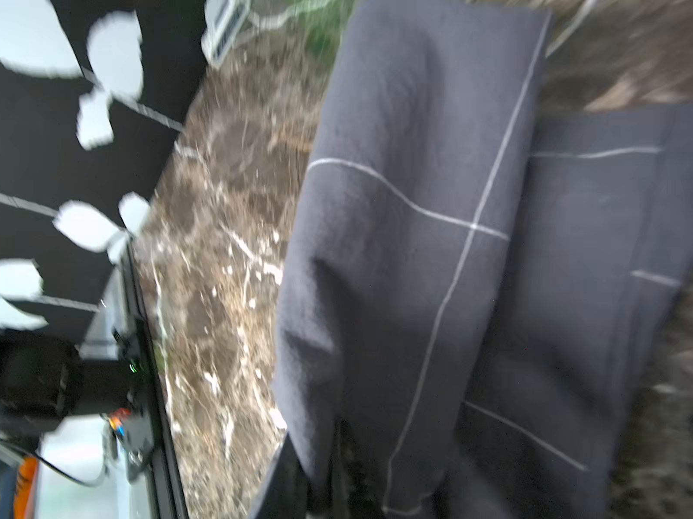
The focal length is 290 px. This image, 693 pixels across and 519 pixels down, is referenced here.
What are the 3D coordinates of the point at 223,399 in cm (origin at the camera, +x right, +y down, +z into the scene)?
(-10.7, 11.3, 24.0)

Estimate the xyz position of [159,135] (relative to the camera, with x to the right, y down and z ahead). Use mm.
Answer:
(-309, -190, 451)

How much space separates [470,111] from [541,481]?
0.12 meters

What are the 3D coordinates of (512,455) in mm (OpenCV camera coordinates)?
(57, 64, 108)

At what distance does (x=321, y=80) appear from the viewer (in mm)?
256

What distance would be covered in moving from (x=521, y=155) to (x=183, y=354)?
0.33 m

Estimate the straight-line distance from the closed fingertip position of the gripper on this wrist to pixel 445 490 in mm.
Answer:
56

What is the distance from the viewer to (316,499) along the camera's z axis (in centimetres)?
6.4

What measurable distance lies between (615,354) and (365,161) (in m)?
0.10

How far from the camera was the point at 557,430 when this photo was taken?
0.336 ft

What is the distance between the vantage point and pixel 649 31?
12.6cm

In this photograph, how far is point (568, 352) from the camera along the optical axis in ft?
0.35

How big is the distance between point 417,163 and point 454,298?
0.137 feet

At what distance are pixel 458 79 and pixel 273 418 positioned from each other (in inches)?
8.20

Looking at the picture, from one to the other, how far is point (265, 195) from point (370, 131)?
0.20m

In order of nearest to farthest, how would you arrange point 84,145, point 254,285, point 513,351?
point 513,351 → point 254,285 → point 84,145

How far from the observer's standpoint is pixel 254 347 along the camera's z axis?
0.23 metres

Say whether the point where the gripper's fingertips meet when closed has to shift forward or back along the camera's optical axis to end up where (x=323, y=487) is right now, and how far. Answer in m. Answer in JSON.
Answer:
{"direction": "back", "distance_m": 0.028}

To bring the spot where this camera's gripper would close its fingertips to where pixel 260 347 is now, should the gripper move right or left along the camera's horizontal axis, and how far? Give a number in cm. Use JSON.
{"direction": "left", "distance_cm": 6.1}

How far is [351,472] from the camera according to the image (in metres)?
0.07

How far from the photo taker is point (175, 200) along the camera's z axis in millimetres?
427

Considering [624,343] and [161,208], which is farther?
[161,208]

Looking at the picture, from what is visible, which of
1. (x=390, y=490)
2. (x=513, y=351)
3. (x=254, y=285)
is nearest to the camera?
(x=390, y=490)

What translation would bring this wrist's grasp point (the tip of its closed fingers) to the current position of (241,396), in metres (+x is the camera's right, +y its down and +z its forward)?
(-0.076, 0.052, 0.133)

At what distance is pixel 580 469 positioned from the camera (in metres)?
0.10

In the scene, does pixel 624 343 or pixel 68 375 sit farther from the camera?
pixel 68 375

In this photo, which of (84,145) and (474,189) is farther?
(84,145)
